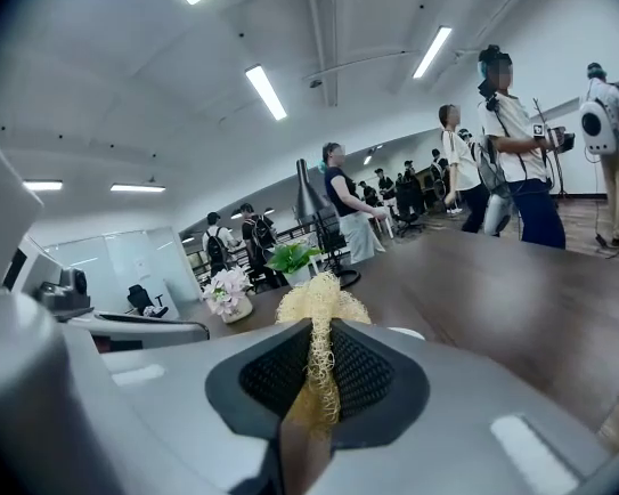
What's the camera's distance to pixel (255, 164)?
A. 6.7 meters
B. 2.1 meters
C. 3.7 meters
D. 1.1 meters
-> C
Depth of pixel (317, 252) from the viewer?
A. 0.3 meters
B. 0.7 meters
-> B
Where along the depth axis is pixel (270, 213), counting from the camera?
A. 2.1 meters
B. 4.4 meters
C. 1.0 meters
-> B
Pixel (364, 349): more than 0.06 meters from the lens or not?
A. Yes
B. No
-> A
